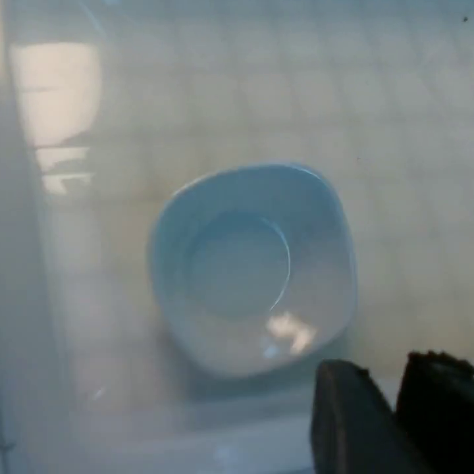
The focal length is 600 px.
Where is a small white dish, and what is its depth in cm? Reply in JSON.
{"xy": [251, 259], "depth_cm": 36.8}
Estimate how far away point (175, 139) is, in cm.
37.9
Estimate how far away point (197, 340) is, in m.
0.347
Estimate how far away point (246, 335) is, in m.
0.354
